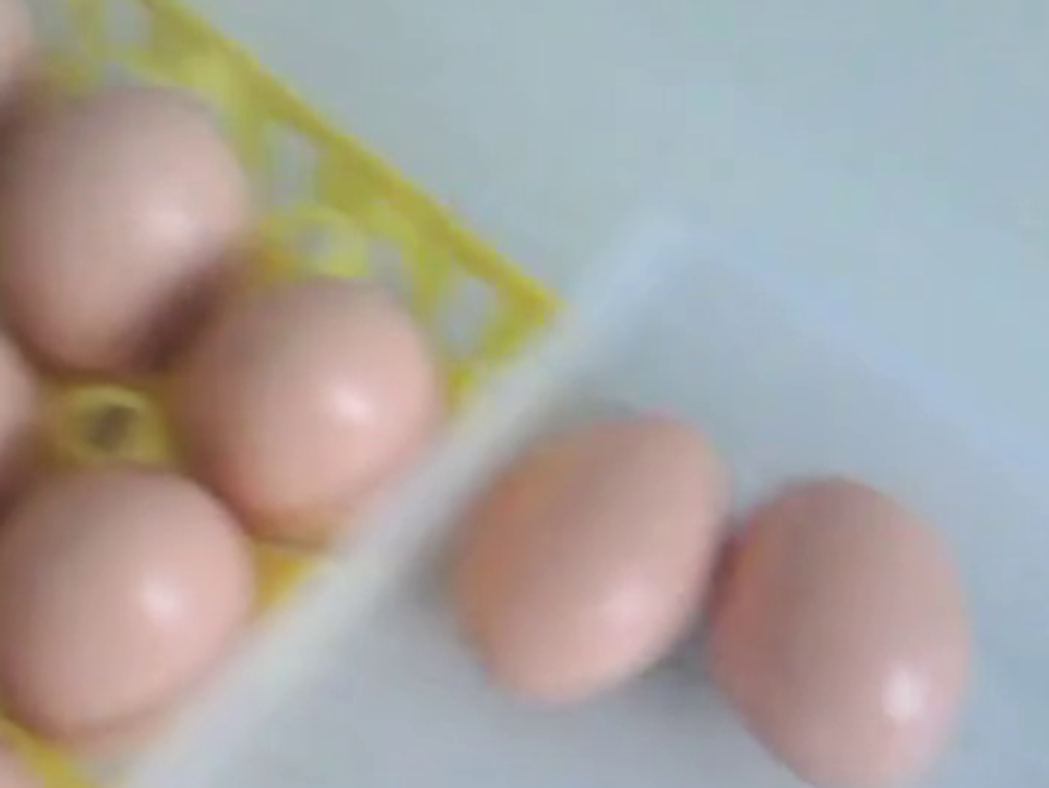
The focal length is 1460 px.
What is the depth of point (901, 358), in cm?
31.1
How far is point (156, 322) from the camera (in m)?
0.233
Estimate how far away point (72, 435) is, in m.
0.235
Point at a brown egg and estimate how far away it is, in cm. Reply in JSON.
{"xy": [842, 625], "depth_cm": 24.2}
